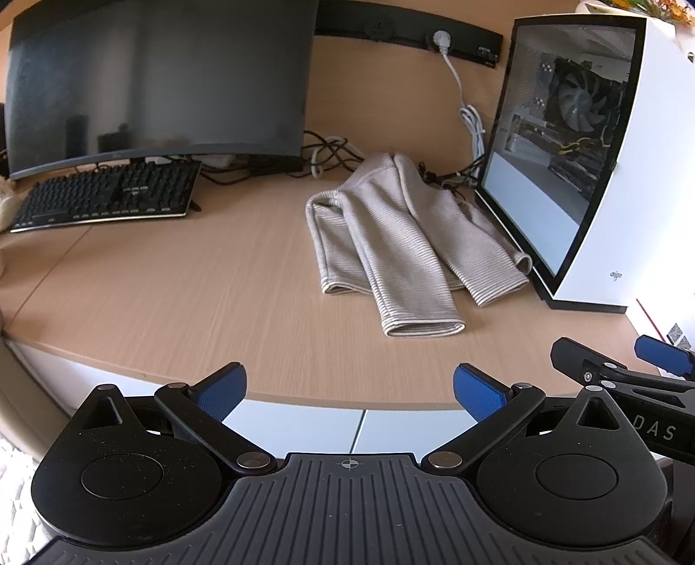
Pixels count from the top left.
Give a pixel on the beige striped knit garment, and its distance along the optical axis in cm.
(x=404, y=243), 43.3 cm
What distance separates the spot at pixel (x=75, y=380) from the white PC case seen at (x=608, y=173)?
approximately 64.5 cm
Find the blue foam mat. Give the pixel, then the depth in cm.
no blue foam mat visible
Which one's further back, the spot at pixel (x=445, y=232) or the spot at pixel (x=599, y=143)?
the spot at pixel (x=445, y=232)
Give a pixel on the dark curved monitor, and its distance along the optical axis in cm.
(x=152, y=78), 37.5 cm
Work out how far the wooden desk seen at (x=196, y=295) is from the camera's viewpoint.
approximately 33.7 cm
